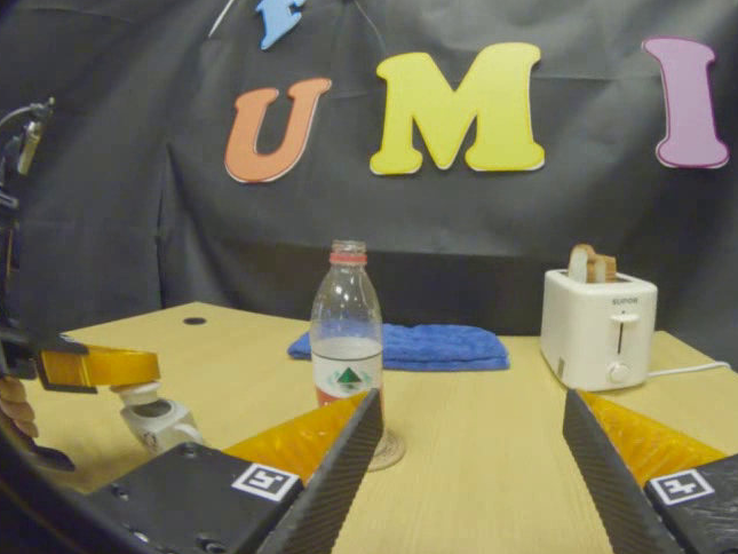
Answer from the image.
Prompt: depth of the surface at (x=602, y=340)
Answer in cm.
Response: 37.8 cm

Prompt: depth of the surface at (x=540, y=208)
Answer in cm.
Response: 58.4 cm

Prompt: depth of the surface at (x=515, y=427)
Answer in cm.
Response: 35.6 cm

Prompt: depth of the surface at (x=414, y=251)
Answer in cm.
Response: 71.6 cm

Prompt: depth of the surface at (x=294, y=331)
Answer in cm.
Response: 76.9 cm

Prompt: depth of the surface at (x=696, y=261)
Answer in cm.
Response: 45.4 cm

